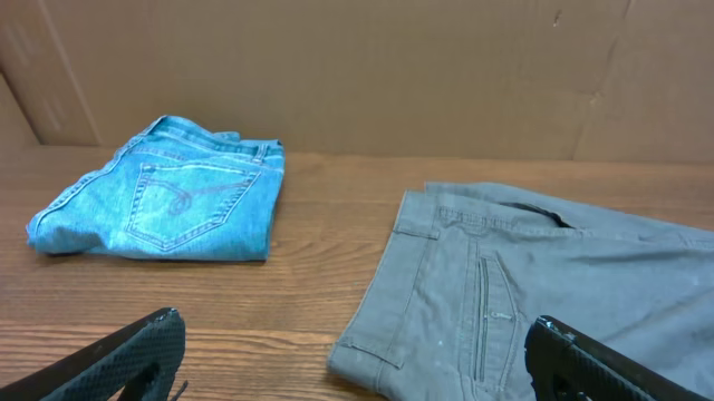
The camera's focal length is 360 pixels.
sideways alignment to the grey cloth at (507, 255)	16.1 cm right
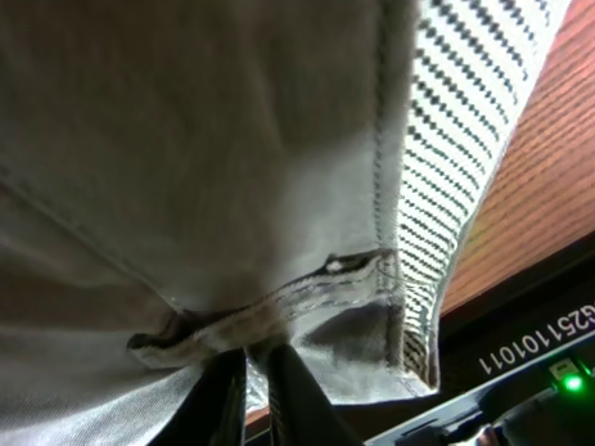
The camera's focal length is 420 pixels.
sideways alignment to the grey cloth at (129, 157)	2.2 cm left
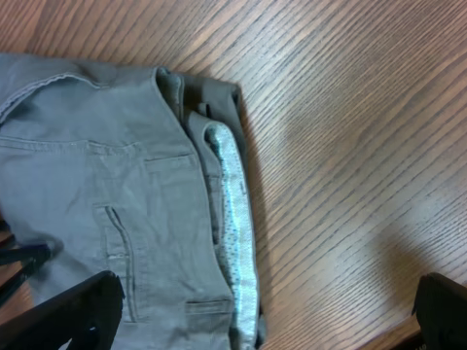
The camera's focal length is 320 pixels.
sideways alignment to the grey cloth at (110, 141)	14.7 cm left
